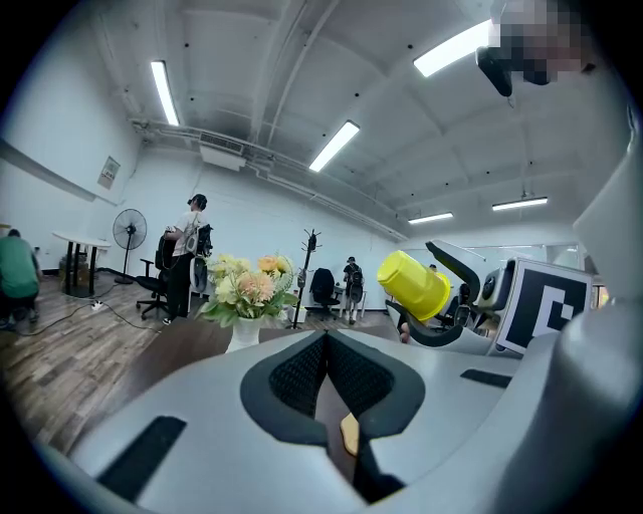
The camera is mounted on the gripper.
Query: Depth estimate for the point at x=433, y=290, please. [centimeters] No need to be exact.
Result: approx. 15 cm
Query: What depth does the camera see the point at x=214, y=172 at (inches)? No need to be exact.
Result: approx. 105 in
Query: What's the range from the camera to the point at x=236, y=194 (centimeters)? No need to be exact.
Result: approx. 290 cm
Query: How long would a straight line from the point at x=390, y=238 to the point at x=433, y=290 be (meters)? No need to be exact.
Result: approx. 5.47 m
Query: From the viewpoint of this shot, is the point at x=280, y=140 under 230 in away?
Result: yes
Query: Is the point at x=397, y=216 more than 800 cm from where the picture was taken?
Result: no
